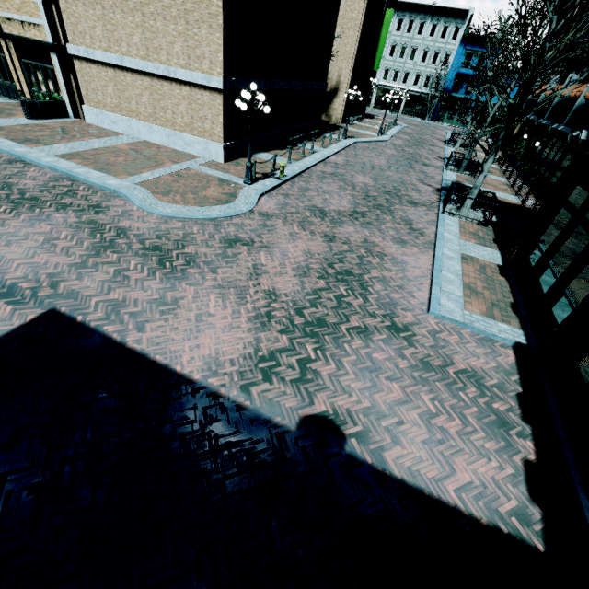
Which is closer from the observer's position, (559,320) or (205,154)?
(559,320)

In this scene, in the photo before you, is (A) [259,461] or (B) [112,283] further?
(B) [112,283]

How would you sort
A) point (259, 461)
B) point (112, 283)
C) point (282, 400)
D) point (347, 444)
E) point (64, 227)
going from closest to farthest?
point (259, 461), point (347, 444), point (282, 400), point (112, 283), point (64, 227)

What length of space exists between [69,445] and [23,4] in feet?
73.4

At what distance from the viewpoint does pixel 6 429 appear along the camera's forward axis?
4270mm

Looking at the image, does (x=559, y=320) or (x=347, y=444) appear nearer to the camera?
(x=347, y=444)

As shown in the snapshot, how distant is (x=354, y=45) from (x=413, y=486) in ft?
114

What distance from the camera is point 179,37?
500 inches

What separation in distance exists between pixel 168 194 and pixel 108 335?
7184 millimetres

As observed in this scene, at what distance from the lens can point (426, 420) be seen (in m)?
5.40

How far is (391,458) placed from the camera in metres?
4.76

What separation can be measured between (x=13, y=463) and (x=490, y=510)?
6.79 m

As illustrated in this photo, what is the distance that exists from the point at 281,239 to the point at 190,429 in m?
6.67

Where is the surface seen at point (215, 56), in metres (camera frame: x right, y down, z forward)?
(-3.34, -10.11, 12.52)

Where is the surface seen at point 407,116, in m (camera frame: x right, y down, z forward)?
(18.67, -29.50, 48.78)

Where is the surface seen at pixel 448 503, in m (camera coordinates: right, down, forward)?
(2.29, 3.10, 4.37)

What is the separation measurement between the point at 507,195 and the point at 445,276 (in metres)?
13.5

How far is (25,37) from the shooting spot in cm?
1553

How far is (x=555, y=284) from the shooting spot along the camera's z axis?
7.35m

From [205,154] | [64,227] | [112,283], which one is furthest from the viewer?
[205,154]

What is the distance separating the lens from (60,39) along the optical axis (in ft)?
50.3

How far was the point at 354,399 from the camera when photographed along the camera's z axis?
18.1 feet

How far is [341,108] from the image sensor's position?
30250 millimetres
